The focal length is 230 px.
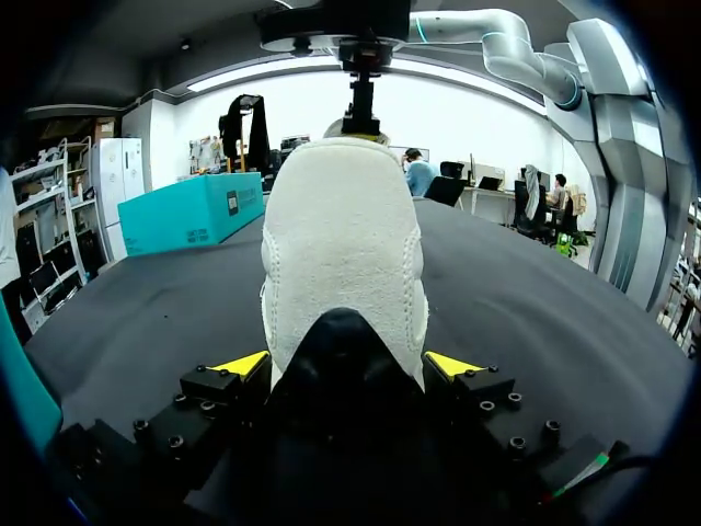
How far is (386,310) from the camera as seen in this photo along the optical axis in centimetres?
7.3

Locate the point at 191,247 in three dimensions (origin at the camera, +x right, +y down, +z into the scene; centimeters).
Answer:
(-32.1, -4.4, 39.1)

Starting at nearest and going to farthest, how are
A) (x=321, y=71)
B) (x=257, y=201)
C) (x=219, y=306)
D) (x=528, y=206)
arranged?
(x=219, y=306), (x=257, y=201), (x=528, y=206), (x=321, y=71)

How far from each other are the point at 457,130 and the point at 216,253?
363.3 cm

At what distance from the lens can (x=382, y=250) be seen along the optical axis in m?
0.07

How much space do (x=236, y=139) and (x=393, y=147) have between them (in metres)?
2.02

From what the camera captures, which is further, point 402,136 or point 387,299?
point 402,136

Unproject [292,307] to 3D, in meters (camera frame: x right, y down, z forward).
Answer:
(-0.018, 0.013, 0.074)

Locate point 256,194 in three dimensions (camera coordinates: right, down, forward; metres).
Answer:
(-0.279, -0.225, 0.639)

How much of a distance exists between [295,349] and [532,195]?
2.84 m

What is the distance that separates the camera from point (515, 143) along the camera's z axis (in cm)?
275.7

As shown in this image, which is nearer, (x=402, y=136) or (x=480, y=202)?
(x=402, y=136)

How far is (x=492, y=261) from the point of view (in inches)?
11.09

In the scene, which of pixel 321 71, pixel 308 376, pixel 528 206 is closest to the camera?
pixel 308 376

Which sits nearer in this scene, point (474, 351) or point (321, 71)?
point (474, 351)

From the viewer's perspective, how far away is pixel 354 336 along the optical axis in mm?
68

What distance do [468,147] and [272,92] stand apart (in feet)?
9.78

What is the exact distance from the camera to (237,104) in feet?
5.53

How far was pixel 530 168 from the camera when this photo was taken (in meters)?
1.77

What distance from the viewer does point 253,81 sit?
2318mm

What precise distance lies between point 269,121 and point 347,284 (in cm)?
340.4

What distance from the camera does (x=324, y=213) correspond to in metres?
0.07

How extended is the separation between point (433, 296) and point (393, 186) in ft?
0.51
